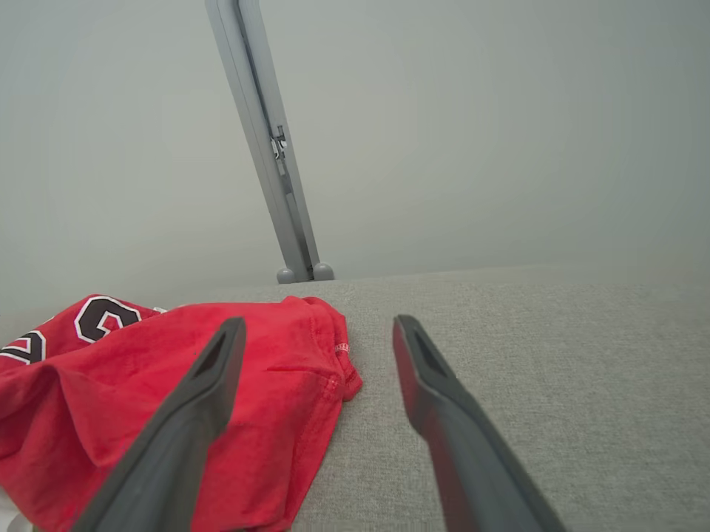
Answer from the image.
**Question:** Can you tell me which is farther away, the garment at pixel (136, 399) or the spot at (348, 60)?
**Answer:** That's the spot at (348, 60).

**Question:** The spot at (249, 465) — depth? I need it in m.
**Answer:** Estimated at 0.172 meters.

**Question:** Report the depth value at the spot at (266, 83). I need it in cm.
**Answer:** Close to 57.0 centimeters.

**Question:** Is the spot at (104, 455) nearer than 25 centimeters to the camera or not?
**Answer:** Yes

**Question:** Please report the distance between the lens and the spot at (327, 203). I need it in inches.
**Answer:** It's roughly 25.5 inches from the lens.

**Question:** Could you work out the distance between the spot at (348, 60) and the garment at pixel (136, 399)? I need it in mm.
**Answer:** 521 millimeters

